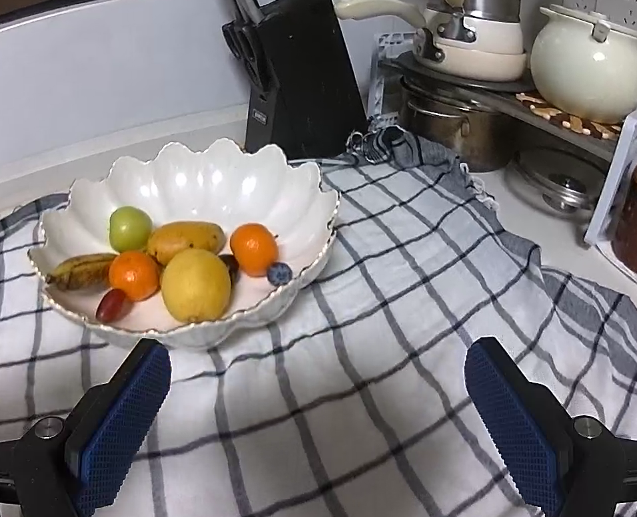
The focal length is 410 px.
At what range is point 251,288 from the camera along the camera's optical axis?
14.10 inches

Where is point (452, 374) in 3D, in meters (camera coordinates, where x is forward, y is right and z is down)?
(0.298, 0.103, 0.091)

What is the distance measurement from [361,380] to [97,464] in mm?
245

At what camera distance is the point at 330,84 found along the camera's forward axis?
50.1 centimetres

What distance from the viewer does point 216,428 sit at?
0.855ft

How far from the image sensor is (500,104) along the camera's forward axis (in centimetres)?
44.0

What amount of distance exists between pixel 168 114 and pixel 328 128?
0.232 metres

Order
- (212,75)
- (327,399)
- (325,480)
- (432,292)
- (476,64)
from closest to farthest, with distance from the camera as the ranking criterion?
(325,480) < (327,399) < (432,292) < (476,64) < (212,75)

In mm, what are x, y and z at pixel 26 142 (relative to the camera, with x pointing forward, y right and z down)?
(450, -407, -154)

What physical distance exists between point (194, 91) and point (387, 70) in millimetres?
296

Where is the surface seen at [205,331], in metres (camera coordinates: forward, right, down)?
(0.253, -0.072, 0.047)

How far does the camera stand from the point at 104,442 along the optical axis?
0.073m

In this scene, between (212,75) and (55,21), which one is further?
(212,75)

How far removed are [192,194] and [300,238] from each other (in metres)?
0.148

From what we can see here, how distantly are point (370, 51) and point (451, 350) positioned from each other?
0.468 m

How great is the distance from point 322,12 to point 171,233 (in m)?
0.320

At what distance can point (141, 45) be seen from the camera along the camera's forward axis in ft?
1.509

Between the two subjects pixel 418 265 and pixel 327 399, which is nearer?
pixel 327 399

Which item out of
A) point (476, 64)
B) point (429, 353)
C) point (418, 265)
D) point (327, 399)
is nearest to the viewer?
point (327, 399)

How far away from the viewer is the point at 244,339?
1.059ft

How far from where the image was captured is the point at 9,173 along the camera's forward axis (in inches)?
17.86

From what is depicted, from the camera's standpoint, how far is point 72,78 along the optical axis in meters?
0.437
